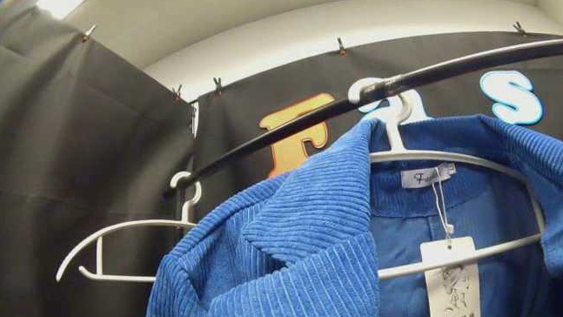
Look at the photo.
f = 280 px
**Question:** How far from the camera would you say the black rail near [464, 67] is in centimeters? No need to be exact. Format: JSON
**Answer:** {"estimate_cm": 18}

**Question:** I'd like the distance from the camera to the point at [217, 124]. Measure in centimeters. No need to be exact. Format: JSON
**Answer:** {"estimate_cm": 107}

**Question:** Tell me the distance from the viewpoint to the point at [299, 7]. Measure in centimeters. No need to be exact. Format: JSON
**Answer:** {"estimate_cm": 201}

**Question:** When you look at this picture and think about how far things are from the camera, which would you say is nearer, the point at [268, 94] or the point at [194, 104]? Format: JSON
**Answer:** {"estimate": "point at [268, 94]"}

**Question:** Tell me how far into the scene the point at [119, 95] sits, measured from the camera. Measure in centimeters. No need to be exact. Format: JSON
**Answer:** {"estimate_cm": 80}

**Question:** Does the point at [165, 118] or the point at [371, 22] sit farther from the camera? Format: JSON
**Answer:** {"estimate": "point at [371, 22]"}

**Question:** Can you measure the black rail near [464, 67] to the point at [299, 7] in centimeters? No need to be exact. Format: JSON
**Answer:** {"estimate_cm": 227}

